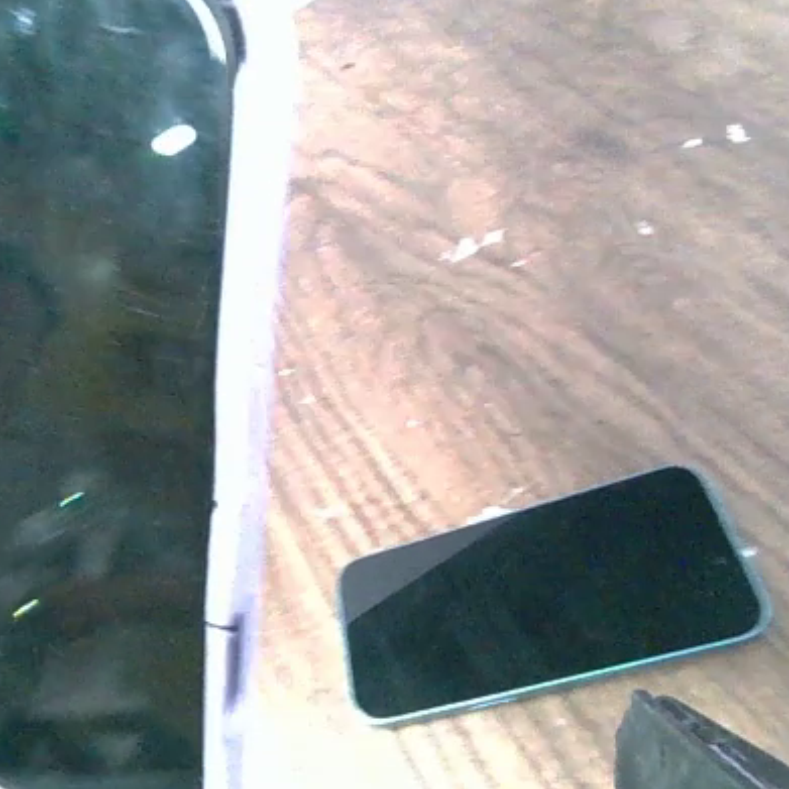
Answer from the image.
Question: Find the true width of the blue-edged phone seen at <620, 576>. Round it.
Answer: The blue-edged phone seen at <620, 576>: about 0.07 m.

